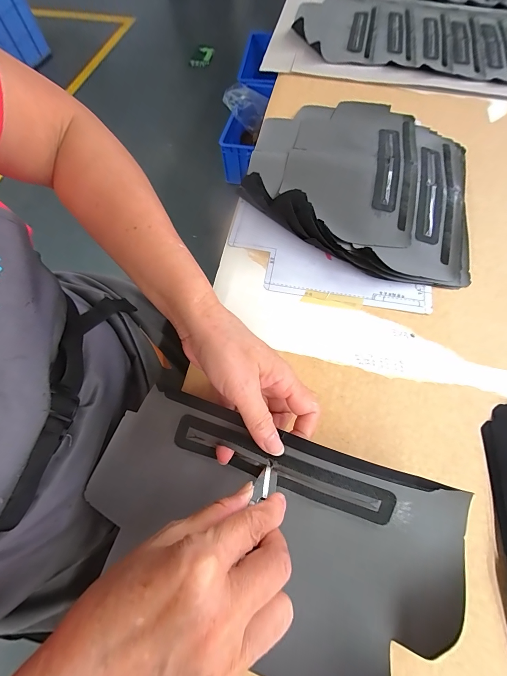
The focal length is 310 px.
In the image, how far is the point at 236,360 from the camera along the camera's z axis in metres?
0.223

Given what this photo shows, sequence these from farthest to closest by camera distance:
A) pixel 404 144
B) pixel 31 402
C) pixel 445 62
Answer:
pixel 445 62 → pixel 404 144 → pixel 31 402

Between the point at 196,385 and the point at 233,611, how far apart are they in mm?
186

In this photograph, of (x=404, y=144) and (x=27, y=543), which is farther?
(x=404, y=144)

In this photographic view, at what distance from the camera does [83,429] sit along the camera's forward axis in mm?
274

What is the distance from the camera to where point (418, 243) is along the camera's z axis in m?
0.364

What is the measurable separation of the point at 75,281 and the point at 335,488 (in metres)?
0.405

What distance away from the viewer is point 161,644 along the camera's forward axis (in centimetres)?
14.5

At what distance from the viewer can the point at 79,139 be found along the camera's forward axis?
0.253 metres

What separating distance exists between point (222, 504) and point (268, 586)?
5.6 centimetres

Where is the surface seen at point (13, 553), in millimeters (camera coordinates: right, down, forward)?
(-191, 172, 253)

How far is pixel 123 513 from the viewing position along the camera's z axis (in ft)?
0.853

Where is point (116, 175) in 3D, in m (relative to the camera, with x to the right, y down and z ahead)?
(-0.114, -0.136, 0.254)

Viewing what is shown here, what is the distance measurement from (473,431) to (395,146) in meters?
0.383

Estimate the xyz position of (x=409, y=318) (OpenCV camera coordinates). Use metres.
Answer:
(0.174, -0.022, 0.336)

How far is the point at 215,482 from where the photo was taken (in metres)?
0.259

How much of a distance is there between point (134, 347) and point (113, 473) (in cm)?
14.7

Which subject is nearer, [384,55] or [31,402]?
[31,402]

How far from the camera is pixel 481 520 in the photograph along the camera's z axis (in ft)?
0.830

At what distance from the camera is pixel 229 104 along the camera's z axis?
1361 millimetres

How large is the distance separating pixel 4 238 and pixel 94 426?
6.65 inches

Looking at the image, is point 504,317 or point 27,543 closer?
point 27,543

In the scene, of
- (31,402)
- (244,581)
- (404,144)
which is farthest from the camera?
(404,144)
